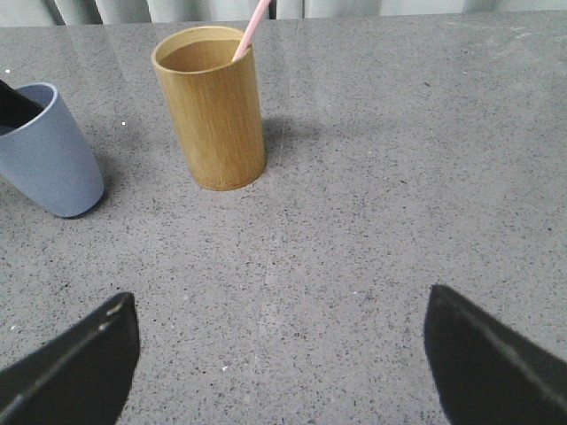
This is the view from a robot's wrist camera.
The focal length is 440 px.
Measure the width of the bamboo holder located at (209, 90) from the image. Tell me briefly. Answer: It measures about 76 mm.
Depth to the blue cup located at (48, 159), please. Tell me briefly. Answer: It's about 352 mm away.
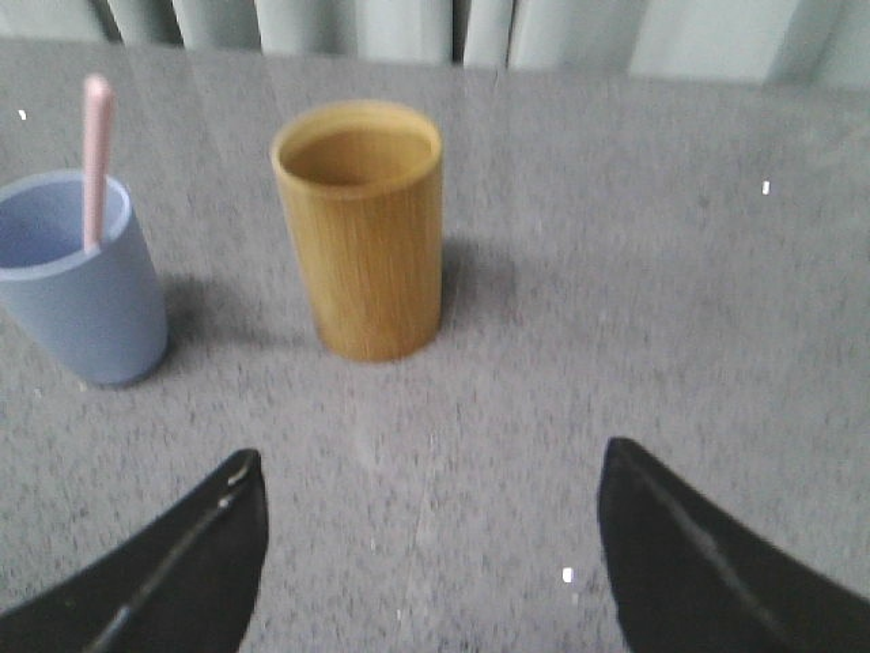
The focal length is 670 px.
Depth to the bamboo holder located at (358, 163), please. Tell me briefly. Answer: It's about 362 mm away.
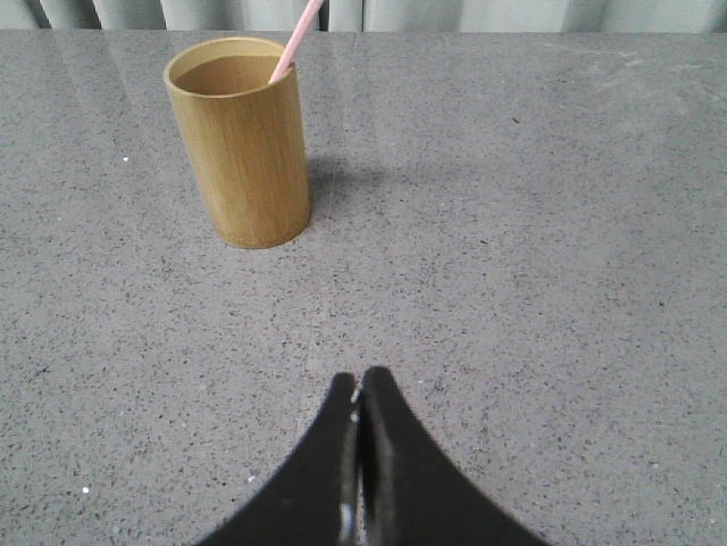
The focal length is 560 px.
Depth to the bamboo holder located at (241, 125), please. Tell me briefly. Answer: It's about 344 mm away.
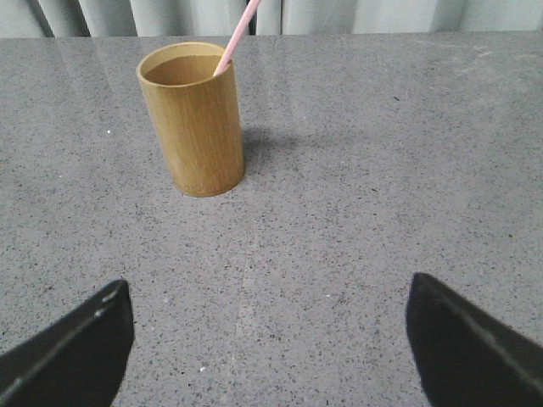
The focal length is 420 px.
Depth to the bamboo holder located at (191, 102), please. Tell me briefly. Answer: It's about 345 mm away.
